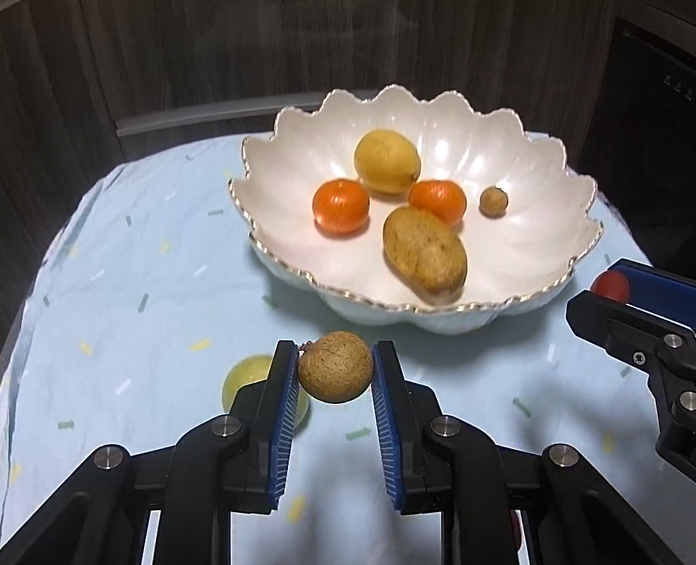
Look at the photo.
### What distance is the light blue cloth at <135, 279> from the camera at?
Maybe 283 millimeters.

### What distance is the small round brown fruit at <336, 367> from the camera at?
Maybe 110 millimeters.

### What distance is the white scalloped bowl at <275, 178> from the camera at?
Maybe 315 millimeters.

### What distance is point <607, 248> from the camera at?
Maybe 299 millimeters.

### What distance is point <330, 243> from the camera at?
Maybe 307 millimeters.

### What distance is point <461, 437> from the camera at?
Maybe 74 millimeters.

